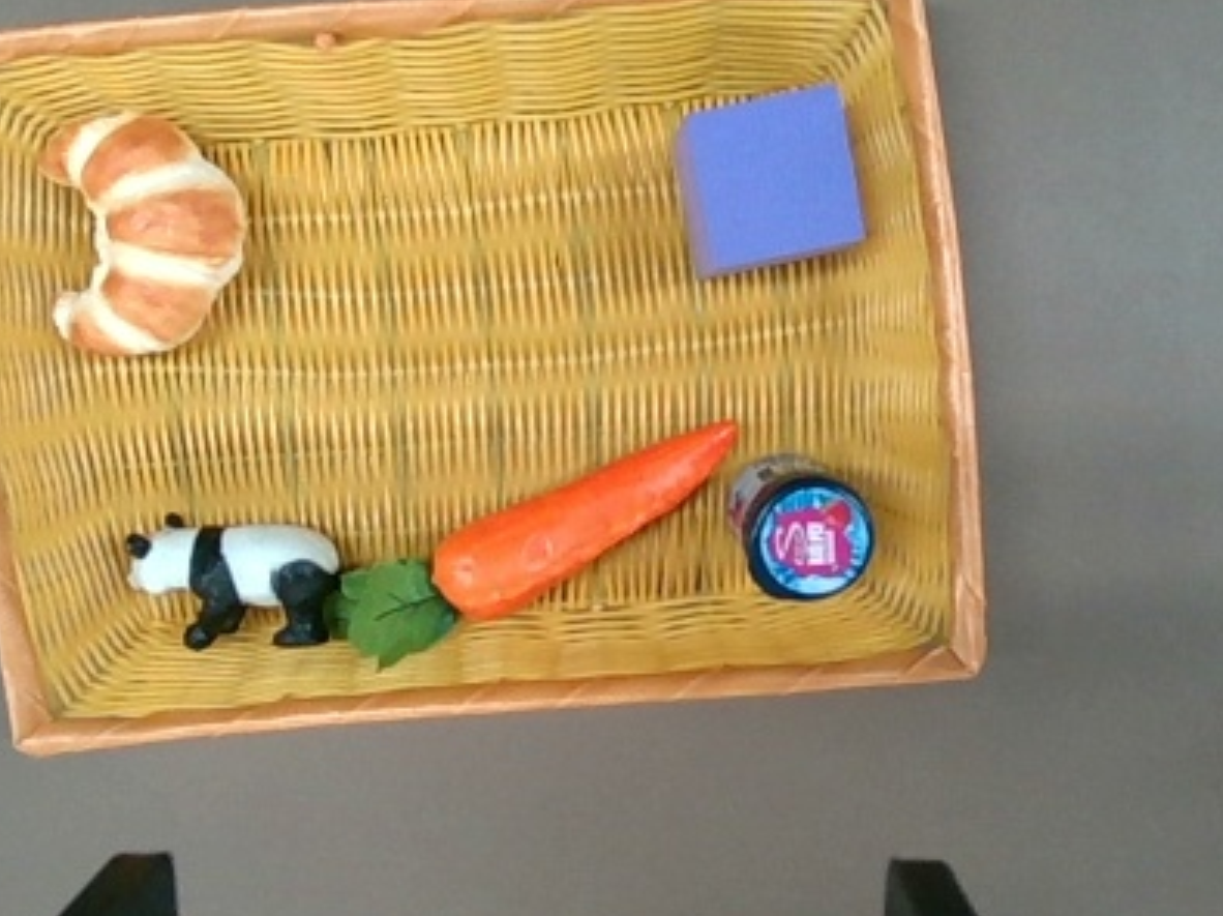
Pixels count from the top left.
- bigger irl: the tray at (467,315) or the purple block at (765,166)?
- the tray
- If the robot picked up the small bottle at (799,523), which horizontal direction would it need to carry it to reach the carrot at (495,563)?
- left
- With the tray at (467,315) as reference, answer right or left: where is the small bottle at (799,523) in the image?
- right
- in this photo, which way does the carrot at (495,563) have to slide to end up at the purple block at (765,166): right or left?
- right
